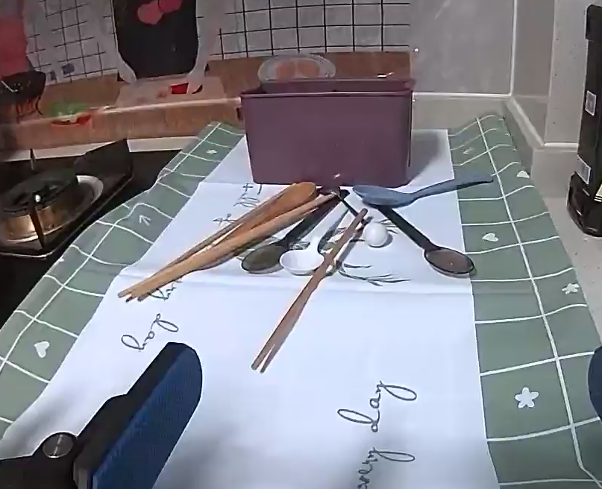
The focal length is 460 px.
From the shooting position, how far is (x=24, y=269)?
16.74 inches

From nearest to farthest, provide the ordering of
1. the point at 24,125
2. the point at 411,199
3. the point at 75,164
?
the point at 411,199 < the point at 75,164 < the point at 24,125

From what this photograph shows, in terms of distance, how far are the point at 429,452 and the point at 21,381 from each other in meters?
0.287

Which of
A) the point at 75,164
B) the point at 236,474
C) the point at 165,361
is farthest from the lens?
the point at 75,164

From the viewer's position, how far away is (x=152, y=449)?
8.7 cm

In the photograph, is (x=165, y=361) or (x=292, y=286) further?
(x=292, y=286)

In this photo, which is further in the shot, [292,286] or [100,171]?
[100,171]

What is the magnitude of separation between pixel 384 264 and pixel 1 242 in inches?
17.73

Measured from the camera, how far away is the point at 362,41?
1.944ft

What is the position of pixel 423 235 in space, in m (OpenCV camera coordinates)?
(0.108, -0.007, 0.397)

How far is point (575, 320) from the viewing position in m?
0.262

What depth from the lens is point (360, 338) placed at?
0.303 m

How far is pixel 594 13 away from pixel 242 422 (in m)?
0.403

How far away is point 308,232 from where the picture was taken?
0.430 meters

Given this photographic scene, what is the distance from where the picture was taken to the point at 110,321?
1.131 feet

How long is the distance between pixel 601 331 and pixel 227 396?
0.844 ft

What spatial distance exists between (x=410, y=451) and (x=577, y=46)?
39.4 centimetres

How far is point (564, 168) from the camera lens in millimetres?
416

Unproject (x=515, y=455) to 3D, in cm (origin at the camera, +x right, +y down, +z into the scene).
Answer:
(10.6, 11.3, 20.2)

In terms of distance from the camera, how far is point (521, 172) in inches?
17.37

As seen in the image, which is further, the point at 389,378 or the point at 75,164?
the point at 75,164

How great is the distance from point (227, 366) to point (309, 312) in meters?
0.073

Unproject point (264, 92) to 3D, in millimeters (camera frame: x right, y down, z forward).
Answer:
(-49, -183, 537)
